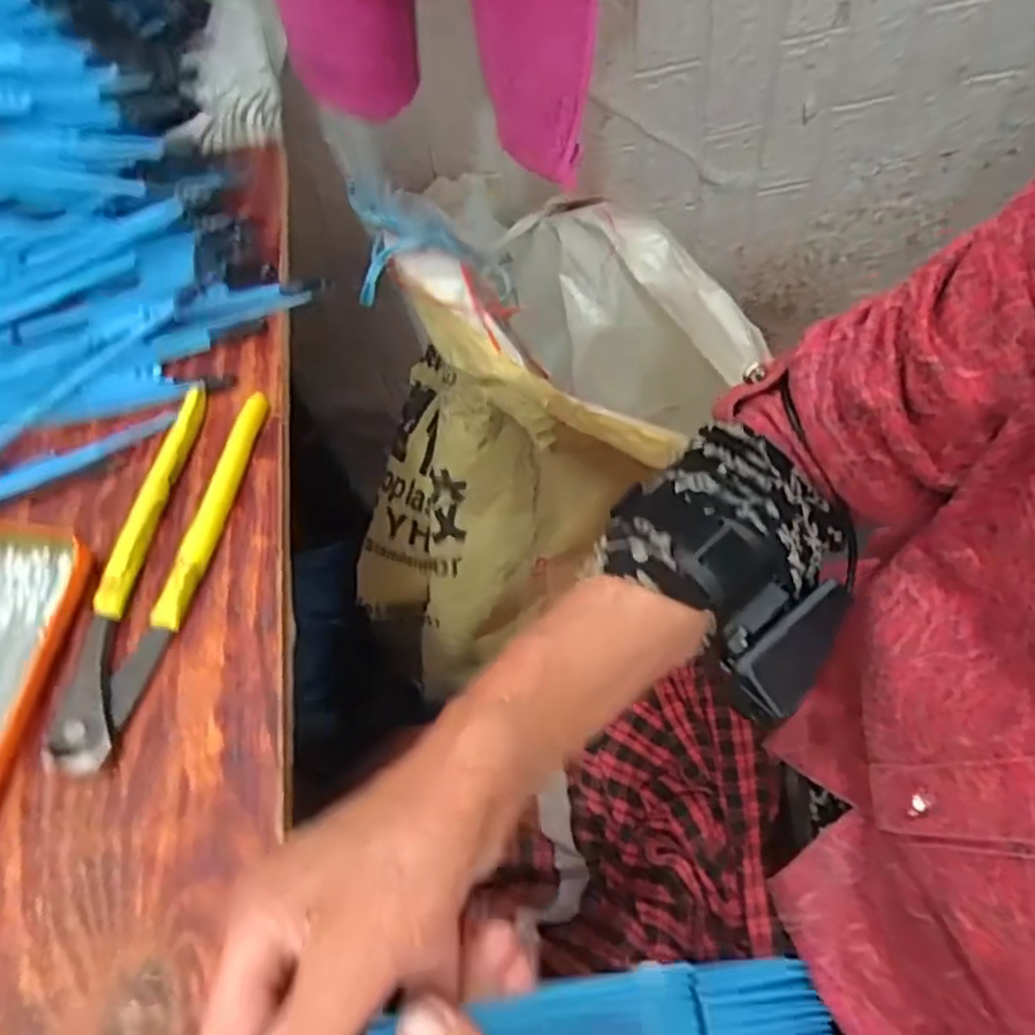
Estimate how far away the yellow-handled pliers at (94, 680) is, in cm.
38.8
